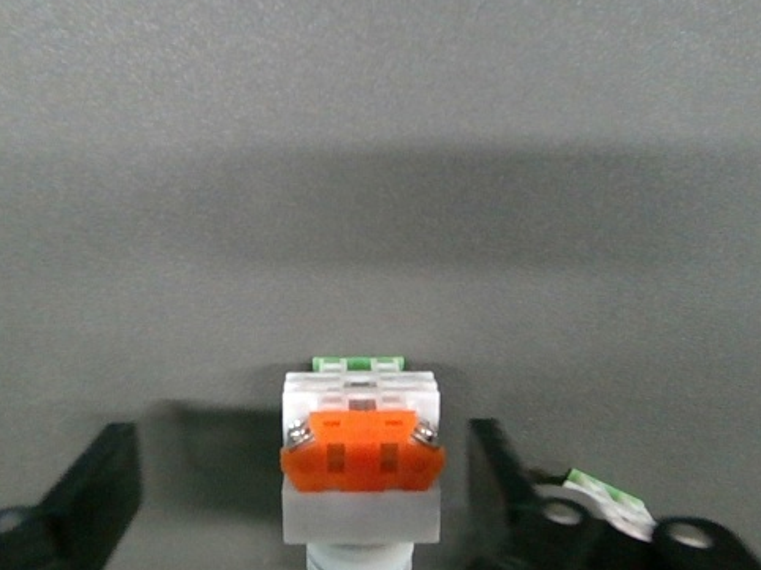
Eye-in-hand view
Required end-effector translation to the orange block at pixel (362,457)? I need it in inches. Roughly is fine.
1 inch right, 1 inch up, 1 inch back

